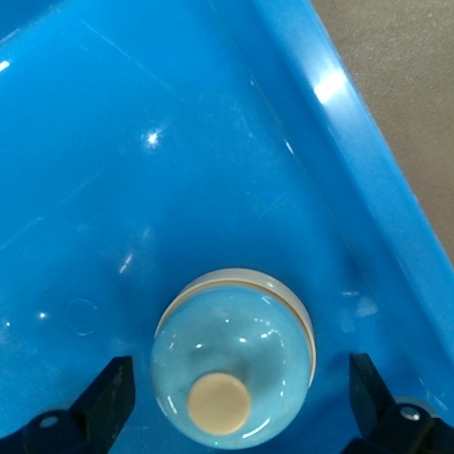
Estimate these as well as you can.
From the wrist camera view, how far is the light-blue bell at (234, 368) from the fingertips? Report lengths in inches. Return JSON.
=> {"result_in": 2.2}
